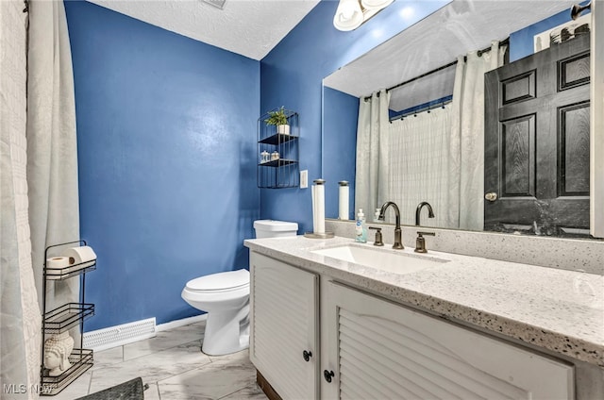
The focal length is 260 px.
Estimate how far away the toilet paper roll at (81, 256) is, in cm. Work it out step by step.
Opposite edges: (66, 255), (95, 253)
Actual size ≈ 17.8 cm
Size in the image = √((95 − 66)² + (255 − 253)²) = 29 px
Distance from the camera = focal length × actual size ÷ size in the image = 260 × 17.8 ÷ 29 = 159.6 cm
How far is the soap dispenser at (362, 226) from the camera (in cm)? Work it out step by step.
Opposite edges: (361, 208), (361, 242)
Actual size ≈ 17.9 cm
Size in the image = 242 − 208 = 34 px
Distance from the camera = focal length × actual size ÷ size in the image = 260 × 17.9 ÷ 34 = 136.9 cm
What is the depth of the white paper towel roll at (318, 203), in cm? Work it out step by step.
Opposite edges: (318, 178), (318, 235)
Actual size ≈ 34.3 cm
Size in the image = 235 − 178 = 57 px
Distance from the camera = focal length × actual size ÷ size in the image = 260 × 34.3 ÷ 57 = 156.5 cm
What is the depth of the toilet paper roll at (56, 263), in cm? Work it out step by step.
Opposite edges: (46, 263), (69, 262)
Actual size ≈ 13.3 cm
Size in the image = √((69 − 46)² + (263 − 262)²) = 23 px
Distance from the camera = focal length × actual size ÷ size in the image = 260 × 13.3 ÷ 23 = 150.3 cm
